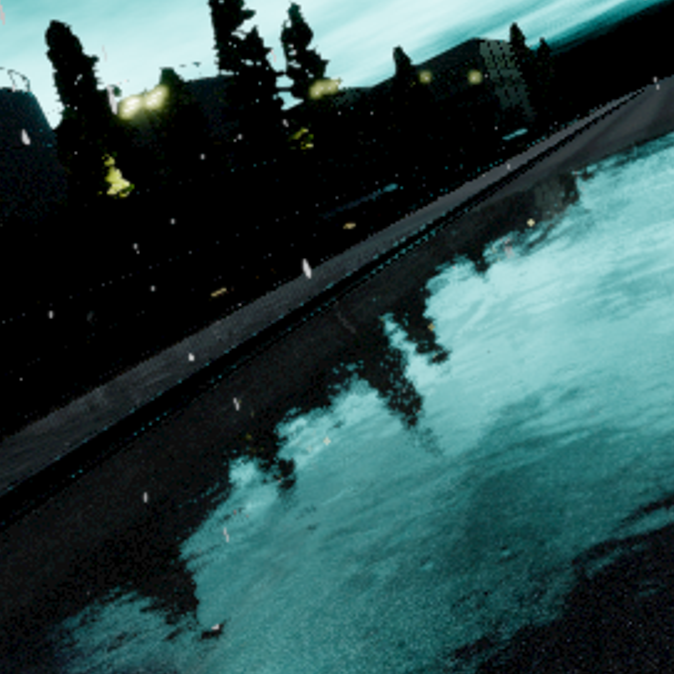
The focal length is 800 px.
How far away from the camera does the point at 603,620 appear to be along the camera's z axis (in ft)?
9.44

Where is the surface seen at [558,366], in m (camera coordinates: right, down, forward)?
(1.82, 0.25, 6.22)

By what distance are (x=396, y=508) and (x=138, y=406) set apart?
8.63m

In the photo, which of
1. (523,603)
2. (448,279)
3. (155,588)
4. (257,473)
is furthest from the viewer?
(448,279)

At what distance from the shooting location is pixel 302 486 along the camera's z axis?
627cm

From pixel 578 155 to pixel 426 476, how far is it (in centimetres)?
3134

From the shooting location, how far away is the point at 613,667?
2.60 metres

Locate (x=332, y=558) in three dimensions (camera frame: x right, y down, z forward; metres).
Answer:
(0.01, 1.31, 4.67)

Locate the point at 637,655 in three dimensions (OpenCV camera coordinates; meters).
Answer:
(1.07, 1.12, 2.60)

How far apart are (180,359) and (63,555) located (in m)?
10.4

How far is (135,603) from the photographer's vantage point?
216 inches

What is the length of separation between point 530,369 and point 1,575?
519cm

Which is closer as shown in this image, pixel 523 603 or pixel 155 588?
pixel 523 603

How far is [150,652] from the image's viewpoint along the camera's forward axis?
4.59 metres

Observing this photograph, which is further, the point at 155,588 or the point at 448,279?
the point at 448,279

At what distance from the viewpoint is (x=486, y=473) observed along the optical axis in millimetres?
4802

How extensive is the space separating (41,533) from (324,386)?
10.9 ft

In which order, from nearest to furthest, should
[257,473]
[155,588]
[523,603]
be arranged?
1. [523,603]
2. [155,588]
3. [257,473]

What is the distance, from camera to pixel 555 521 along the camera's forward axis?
12.5 feet

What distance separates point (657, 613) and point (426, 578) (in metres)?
1.36

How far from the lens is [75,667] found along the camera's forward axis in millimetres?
4890

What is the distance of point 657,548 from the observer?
3.15m
